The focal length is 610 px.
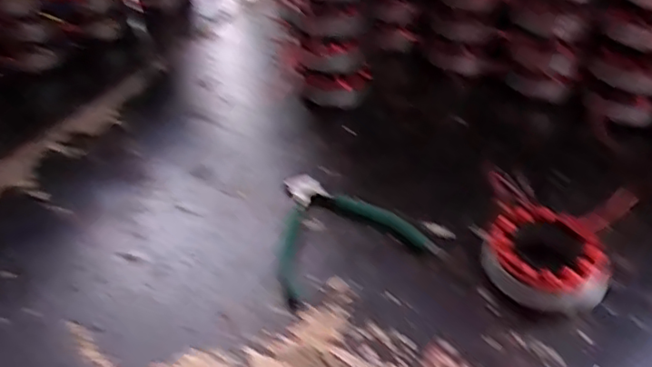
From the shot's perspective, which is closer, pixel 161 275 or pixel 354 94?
pixel 161 275

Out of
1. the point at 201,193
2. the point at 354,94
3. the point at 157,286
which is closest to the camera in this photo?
the point at 157,286

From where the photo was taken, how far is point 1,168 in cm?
62.3

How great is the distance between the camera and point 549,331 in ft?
1.540

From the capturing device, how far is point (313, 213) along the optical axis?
56.0cm

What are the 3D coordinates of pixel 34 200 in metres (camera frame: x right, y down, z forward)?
(-0.280, 0.016, 0.590)

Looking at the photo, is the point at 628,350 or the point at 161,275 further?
the point at 161,275

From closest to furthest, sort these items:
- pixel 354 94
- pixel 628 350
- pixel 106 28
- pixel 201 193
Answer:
1. pixel 628 350
2. pixel 201 193
3. pixel 354 94
4. pixel 106 28

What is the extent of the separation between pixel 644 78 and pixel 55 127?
2.065ft

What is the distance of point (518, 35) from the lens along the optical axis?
66.5 centimetres

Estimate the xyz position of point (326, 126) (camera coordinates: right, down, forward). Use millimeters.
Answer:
(1, -64, 694)

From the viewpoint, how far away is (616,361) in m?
0.449

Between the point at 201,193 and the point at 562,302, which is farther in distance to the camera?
the point at 201,193

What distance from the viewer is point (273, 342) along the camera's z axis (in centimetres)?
46.5

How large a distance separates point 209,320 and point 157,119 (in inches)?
13.79

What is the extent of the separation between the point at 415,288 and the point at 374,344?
0.068 meters

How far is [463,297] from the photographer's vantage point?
49.6cm

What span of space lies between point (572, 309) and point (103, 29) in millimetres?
652

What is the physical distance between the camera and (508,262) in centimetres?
47.5

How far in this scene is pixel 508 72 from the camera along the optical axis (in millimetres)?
695

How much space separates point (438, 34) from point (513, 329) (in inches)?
14.73

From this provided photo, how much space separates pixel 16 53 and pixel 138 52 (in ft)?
0.523

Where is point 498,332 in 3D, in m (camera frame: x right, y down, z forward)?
(0.132, 0.115, 0.471)
